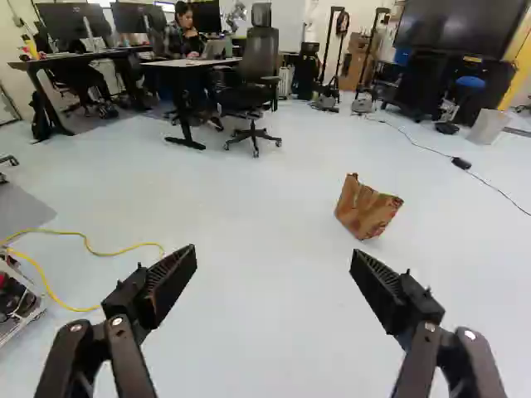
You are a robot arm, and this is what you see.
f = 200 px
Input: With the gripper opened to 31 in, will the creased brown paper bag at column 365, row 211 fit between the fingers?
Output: yes
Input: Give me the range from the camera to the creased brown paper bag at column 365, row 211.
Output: From the viewpoint of this photo, the creased brown paper bag at column 365, row 211 is 124.4 cm away.
